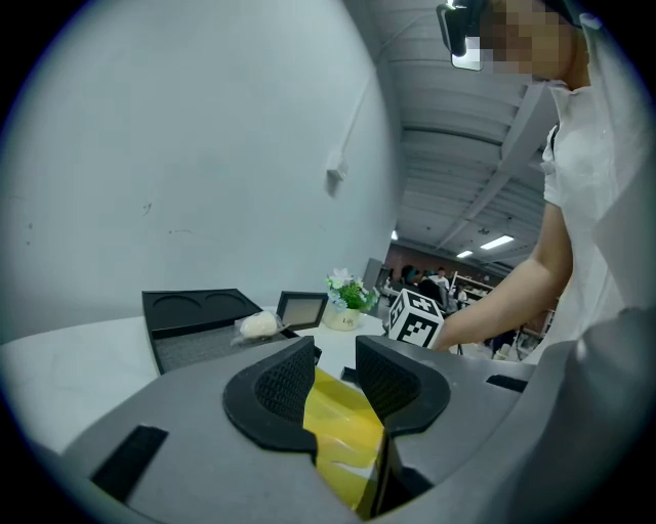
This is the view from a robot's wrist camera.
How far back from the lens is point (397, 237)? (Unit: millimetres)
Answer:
4654mm
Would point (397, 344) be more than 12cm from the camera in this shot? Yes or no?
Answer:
no
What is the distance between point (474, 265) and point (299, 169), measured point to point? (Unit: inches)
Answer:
218.5in
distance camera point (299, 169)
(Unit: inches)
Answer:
18.1in
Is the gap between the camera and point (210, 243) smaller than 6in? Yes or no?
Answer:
no
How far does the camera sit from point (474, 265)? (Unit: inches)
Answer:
147.2in
